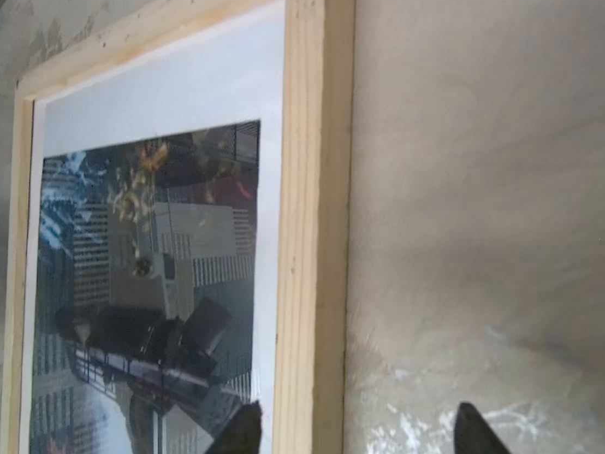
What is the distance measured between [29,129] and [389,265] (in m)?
0.380

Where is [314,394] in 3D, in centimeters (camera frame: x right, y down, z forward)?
(0.6, 6.0, 14.4)

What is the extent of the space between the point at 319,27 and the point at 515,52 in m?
0.073

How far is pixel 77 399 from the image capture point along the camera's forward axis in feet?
0.975

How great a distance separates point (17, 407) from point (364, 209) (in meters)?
0.389

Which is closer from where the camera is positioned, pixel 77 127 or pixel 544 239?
pixel 544 239

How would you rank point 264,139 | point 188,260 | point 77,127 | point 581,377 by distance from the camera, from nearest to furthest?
point 581,377, point 264,139, point 188,260, point 77,127

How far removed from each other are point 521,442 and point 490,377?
0.75 inches

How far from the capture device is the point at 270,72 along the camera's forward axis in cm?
17.7

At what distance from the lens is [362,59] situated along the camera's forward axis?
0.148m

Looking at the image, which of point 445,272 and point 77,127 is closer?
point 445,272

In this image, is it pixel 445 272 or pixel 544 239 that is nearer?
pixel 544 239

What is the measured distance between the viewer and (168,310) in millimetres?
227

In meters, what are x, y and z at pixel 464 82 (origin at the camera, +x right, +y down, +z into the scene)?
(0.056, -0.047, 0.119)

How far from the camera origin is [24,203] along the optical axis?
1.240 ft

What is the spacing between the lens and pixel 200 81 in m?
0.211

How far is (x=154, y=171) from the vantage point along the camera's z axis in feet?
0.789

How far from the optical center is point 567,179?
99mm

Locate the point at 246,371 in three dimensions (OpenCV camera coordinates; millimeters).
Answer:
(-25, 64, 183)

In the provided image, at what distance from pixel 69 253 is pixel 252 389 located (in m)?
0.211

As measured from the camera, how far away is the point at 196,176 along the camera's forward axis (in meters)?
0.213

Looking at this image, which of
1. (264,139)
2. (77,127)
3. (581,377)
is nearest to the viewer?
(581,377)
